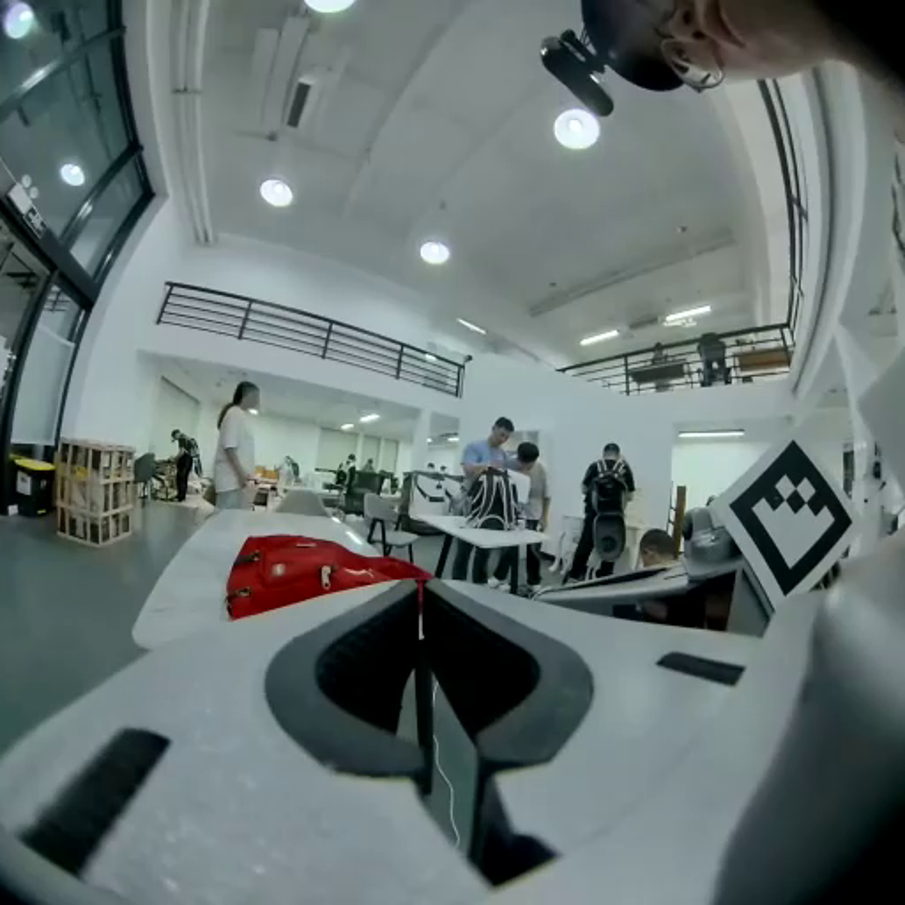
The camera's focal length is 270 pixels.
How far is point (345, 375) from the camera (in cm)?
475.9
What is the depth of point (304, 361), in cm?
440.6
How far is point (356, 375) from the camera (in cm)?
485.6
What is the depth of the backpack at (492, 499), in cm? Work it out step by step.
Real size ≈ 32.1 cm
Edges: (468, 498), (516, 500)
Apparent size = √((516 - 468)² + (500 - 498)²) = 48 px
Distance = focal length · real size / apparent size = 270 · 32.1 / 48 = 180.6 cm
